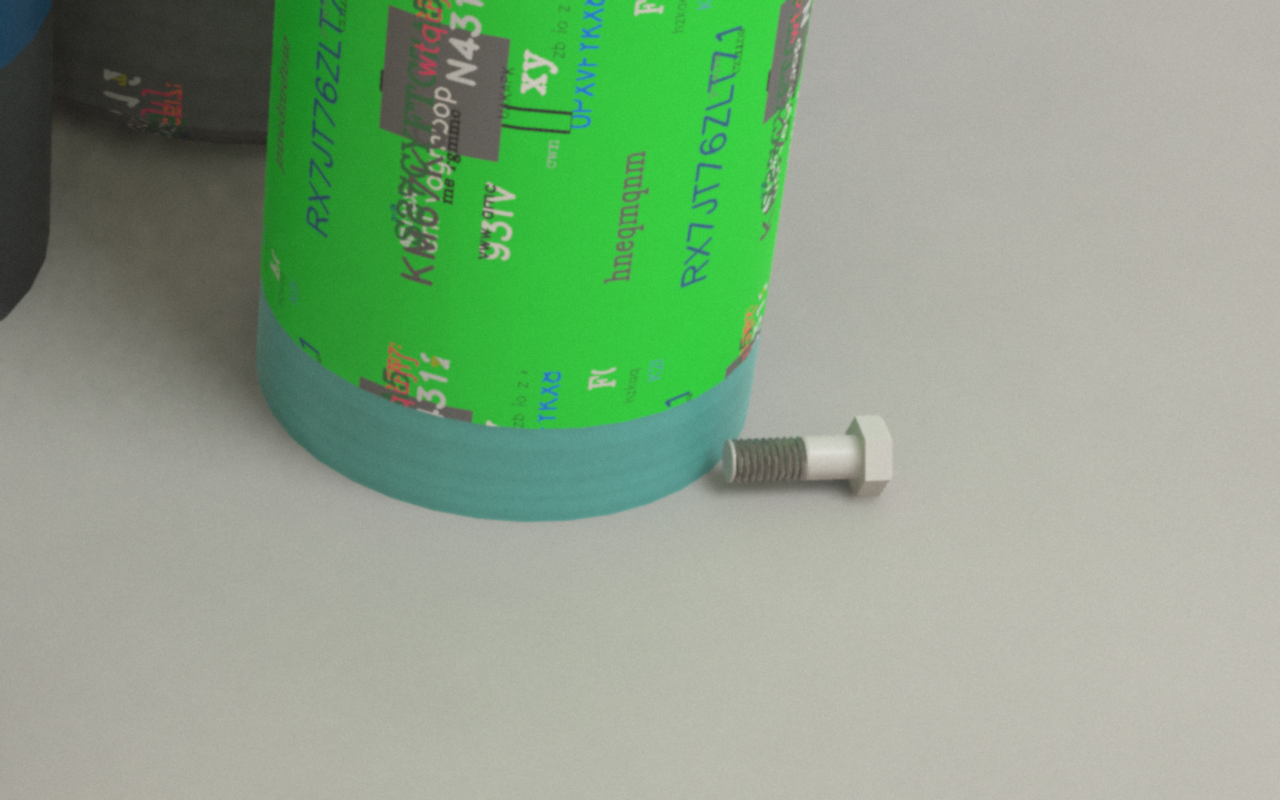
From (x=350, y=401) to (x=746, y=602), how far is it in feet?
0.187

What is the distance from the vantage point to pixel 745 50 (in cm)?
43.1

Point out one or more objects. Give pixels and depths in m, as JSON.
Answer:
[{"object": "bolt", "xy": [817, 457], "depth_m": 0.468}]

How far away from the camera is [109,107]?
20.48 inches

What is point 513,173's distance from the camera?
1.409ft

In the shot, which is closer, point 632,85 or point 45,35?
point 632,85

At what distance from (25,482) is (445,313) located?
6.0 centimetres

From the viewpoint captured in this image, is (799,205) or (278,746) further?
(799,205)

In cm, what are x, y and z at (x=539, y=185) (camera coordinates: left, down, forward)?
(1.2, -2.6, 43.1)

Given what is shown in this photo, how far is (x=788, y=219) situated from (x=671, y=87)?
0.338ft

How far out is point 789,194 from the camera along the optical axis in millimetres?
534

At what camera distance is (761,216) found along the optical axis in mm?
455

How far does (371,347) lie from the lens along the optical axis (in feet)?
1.478

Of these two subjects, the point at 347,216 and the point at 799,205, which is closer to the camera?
the point at 347,216

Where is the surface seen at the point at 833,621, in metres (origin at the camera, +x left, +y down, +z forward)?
(-0.025, 0.028, 0.451)

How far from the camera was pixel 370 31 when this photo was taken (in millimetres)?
427

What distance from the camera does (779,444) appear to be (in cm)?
46.9

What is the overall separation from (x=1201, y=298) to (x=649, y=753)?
139 millimetres
